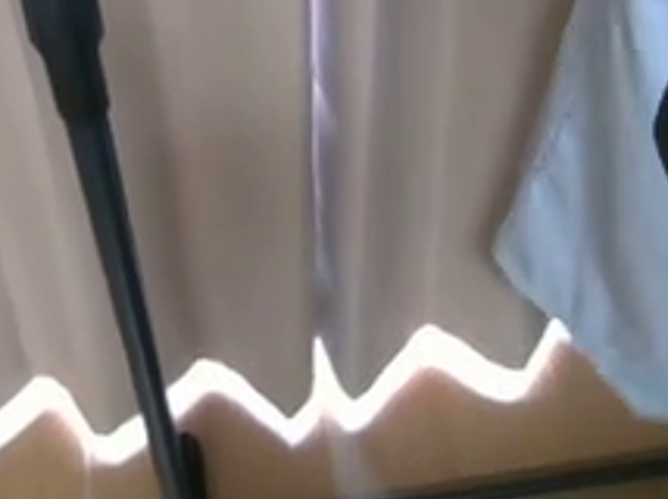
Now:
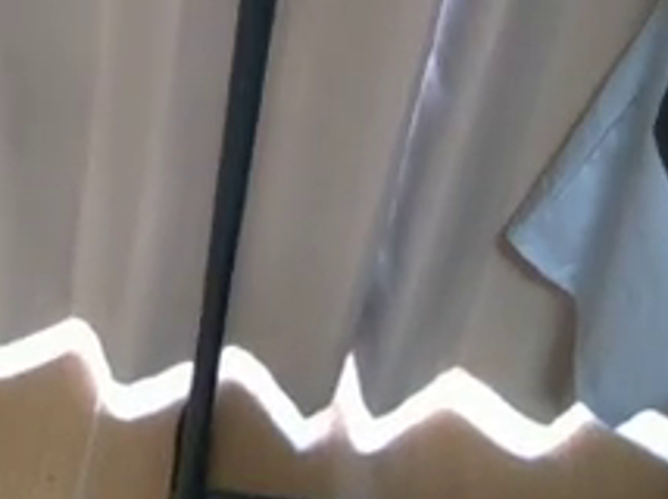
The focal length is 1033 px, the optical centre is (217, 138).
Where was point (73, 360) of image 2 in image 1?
[50, 417]
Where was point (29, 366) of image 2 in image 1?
[7, 438]
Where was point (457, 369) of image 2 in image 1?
[425, 326]
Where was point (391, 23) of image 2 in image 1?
[263, 65]
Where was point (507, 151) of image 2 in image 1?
[417, 143]
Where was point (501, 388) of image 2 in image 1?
[471, 334]
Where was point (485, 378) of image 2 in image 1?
[454, 329]
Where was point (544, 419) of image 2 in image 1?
[518, 360]
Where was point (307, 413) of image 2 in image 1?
[289, 412]
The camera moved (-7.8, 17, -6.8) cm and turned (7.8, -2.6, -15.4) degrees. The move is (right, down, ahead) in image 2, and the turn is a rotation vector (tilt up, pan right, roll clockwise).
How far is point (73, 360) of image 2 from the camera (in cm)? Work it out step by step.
In image 1: (50, 417)
Lens distortion: small
With the camera's turn undone = (50, 417) rotated by (-7.8, 2.6, 15.4) degrees = (1, 519)
Shift in y = 519 − 360 = 159 px
Pixels from centre = 519 − 138 = 381 px
Depth = (focal length × move down − pixels from centre × move ahead) ÷ shift = (1033 × 17 − 381 × (-6.8)) ÷ 159 = (17561 − (-2590.8)) ÷ 159 = 20151.8 ÷ 159 = 126.7 cm
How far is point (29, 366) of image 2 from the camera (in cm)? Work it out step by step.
In image 1: (7, 438)
Lens distortion: small
With the camera's turn undone = (7, 438) rotated by (-7.8, 2.6, 15.4) degrees = (-47, 528)
Shift in y = 528 − 366 = 162 px
Pixels from centre = 528 − 138 = 390 px
Depth = (focal length × move down − pixels from centre × move ahead) ÷ shift = (1033 × 17 − 390 × (-6.8)) ÷ 162 = (17561 − (-2652)) ÷ 162 = 20213 ÷ 162 = 124.8 cm
